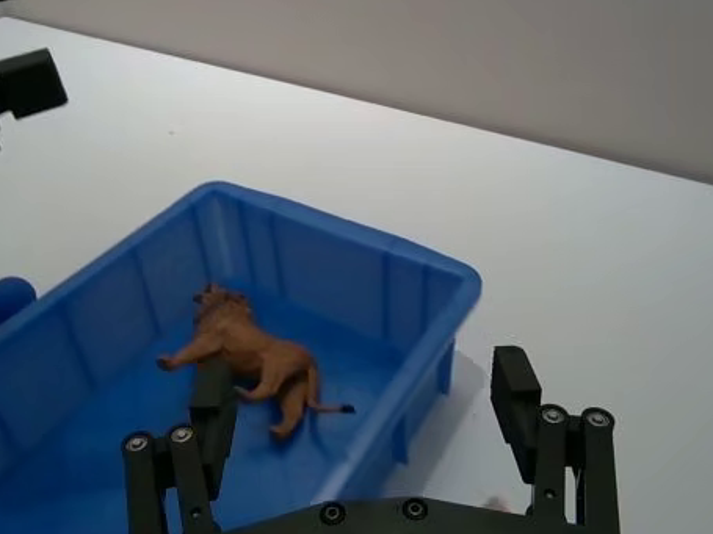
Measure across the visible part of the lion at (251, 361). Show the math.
Real size ~ 8.5 cm
Edges: (194, 326), (329, 411)
Size in the image = sqrt((329 - 194)**2 + (411 - 326)**2) = 160 px
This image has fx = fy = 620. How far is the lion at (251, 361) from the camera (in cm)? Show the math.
Depth = focal length * real size / size in the image = 620 * 8.5 / 160 = 32.9 cm
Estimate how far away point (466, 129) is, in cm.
55.9
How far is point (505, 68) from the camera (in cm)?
52.6
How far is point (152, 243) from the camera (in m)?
0.338
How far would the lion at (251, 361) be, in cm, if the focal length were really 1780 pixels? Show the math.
Depth = focal length * real size / size in the image = 1780 * 8.5 / 160 = 94.6 cm
